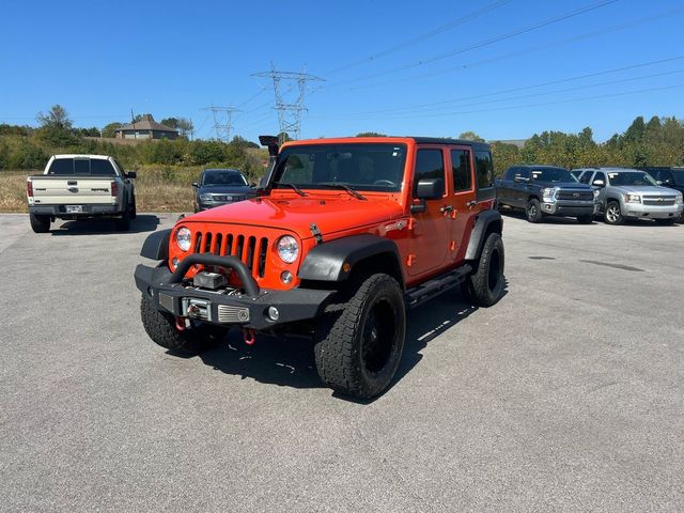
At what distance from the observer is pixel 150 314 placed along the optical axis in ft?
14.0

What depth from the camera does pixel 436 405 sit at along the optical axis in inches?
144

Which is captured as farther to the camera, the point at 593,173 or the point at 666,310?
the point at 593,173

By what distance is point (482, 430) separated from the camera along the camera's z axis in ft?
10.9

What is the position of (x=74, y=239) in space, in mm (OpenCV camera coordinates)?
(-5972, -370, 11586)

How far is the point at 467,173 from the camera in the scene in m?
5.96

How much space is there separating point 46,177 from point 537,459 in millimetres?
11842

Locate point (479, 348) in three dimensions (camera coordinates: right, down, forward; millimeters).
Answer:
(1277, 859, 4828)

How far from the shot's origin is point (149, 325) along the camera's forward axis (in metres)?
4.32

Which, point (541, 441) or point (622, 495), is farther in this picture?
point (541, 441)

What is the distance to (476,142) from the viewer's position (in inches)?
253

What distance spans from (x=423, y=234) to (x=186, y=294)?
7.31ft

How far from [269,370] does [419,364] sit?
126 centimetres

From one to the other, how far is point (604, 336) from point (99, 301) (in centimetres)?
574

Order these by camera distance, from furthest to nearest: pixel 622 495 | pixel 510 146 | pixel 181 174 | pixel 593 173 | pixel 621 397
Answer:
pixel 510 146 → pixel 181 174 → pixel 593 173 → pixel 621 397 → pixel 622 495

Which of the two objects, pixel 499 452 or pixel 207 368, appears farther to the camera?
pixel 207 368

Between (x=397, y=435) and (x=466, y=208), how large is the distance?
3.22m

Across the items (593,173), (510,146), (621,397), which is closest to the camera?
(621,397)

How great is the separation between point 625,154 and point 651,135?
126ft

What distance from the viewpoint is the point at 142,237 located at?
12.0 metres

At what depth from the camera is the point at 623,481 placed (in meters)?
2.78

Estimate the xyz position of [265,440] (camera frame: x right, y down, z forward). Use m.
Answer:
(-0.47, 1.13, 3.17)

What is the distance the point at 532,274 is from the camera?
8312 millimetres
